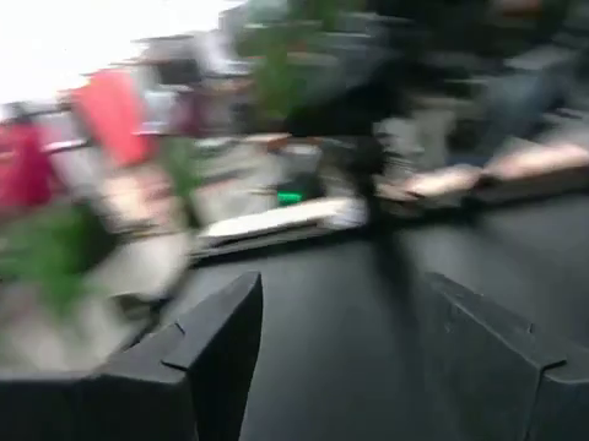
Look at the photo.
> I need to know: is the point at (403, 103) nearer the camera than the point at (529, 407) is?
No
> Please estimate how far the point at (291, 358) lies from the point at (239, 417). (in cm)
~40.6 cm
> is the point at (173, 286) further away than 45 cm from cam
Yes
